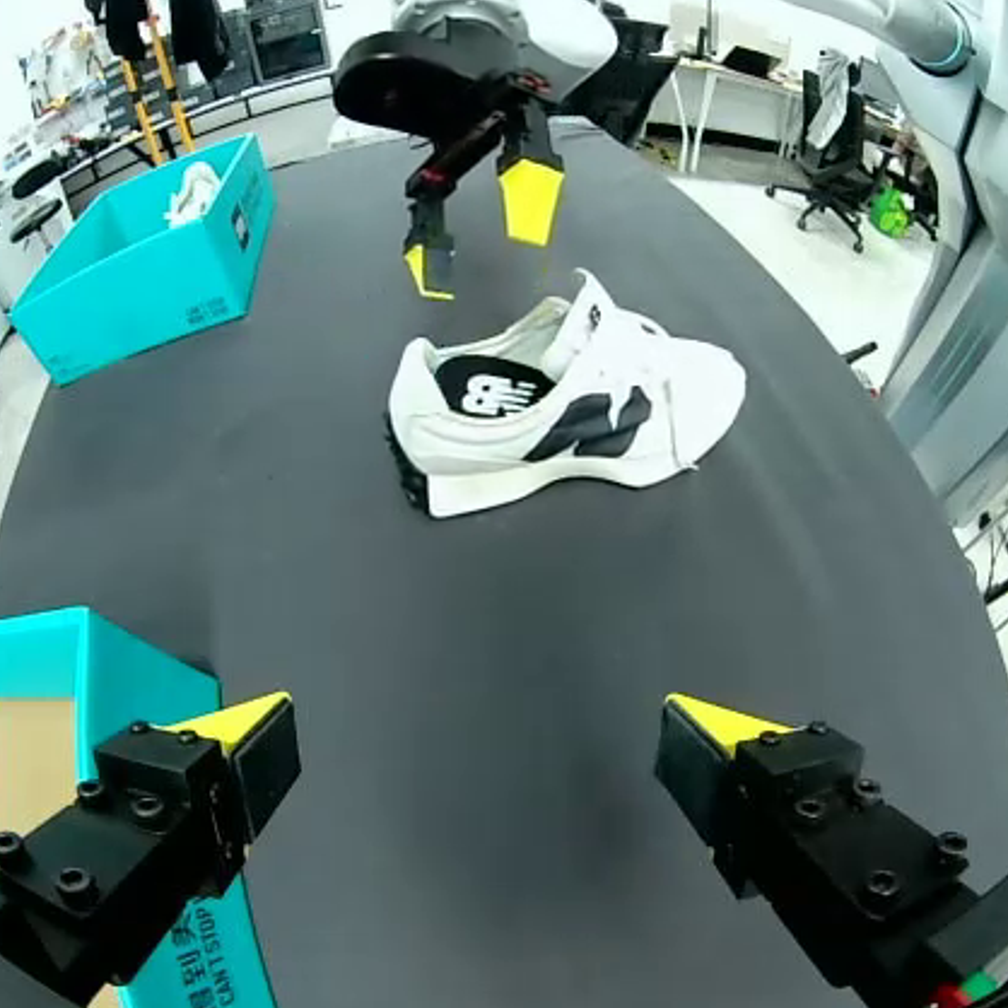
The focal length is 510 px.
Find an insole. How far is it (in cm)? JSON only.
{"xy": [481, 389], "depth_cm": 33.2}
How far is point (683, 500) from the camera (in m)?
0.37
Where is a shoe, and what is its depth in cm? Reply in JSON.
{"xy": [584, 391], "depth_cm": 32.0}
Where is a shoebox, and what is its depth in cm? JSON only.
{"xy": [129, 283], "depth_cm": 42.1}
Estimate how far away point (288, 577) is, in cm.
34.8
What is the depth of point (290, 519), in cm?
37.2
